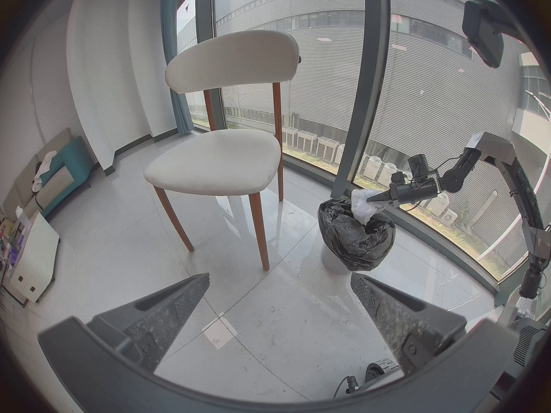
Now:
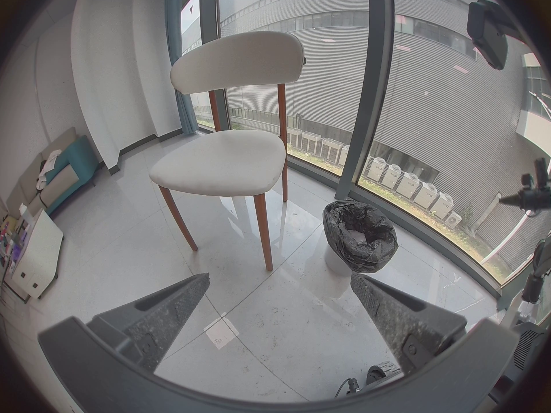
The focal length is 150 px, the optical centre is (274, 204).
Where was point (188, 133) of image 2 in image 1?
[183, 133]
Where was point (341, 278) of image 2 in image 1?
[338, 276]
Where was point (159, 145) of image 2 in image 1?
[154, 145]
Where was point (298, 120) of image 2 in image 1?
[294, 119]
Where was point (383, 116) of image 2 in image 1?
[378, 114]
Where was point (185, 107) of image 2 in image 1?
[180, 106]
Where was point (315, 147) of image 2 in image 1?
[311, 146]
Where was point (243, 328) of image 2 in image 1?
[241, 327]
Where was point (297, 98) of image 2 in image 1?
[293, 97]
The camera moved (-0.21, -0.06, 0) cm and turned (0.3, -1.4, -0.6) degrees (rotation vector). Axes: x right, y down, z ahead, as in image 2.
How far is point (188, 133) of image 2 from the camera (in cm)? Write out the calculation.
In image 1: (183, 133)
Lens distortion: too large to triangulate
Depth ≈ 186.2 cm
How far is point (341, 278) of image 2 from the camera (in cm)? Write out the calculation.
In image 1: (338, 276)
Lens distortion: too large to triangulate
Depth ≈ 55.7 cm
